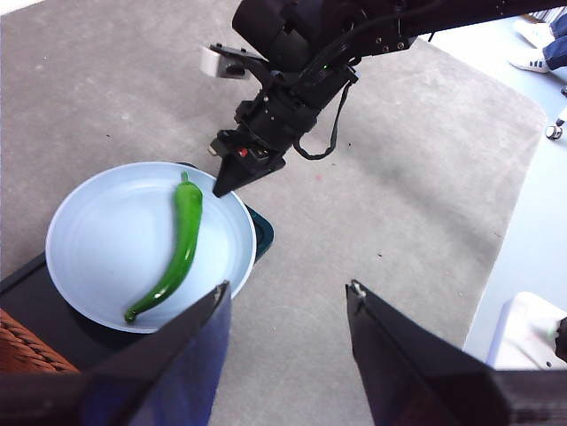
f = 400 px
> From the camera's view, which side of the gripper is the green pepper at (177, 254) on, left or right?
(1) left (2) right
1
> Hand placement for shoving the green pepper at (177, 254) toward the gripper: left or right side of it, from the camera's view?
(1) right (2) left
2
